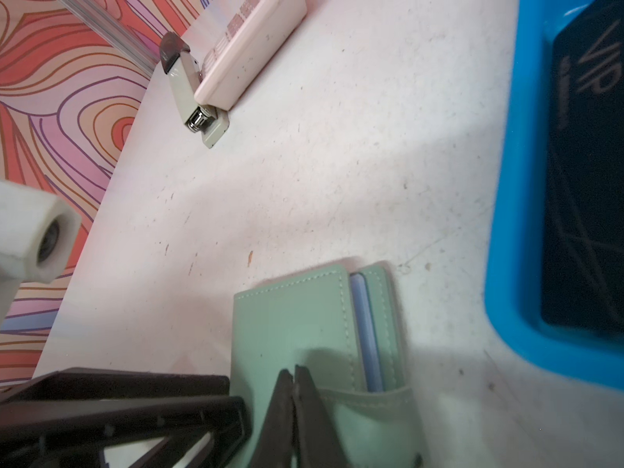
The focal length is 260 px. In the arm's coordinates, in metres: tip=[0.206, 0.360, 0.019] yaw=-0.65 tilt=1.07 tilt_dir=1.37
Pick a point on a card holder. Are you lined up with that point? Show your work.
Card holder: pixel (293, 324)
Going straight down, the gripper lands at: (321, 380)
Offset right in the image: about -0.004 m
Offset up in the image: about 0.020 m
Image right, in the arm's axes = (cos(yaw), sin(yaw)) = (cos(-0.65), sin(-0.65)) = (0.796, -0.605)
Image up, in the arm's axes = (-sin(yaw), cos(yaw)) = (0.605, 0.796)
Move = offset right * image right + offset up * image up = -0.004 * (0.796, -0.605) + 0.020 * (0.605, 0.796) = (0.009, 0.018) m
New position = tip + move = (0.206, 0.360) + (0.009, 0.018) = (0.215, 0.378) m
Distance to move = sqrt(0.009^2 + 0.018^2) = 0.02012 m
Lined up (within 0.02 m)? 0.02012 >= 0.02, so no
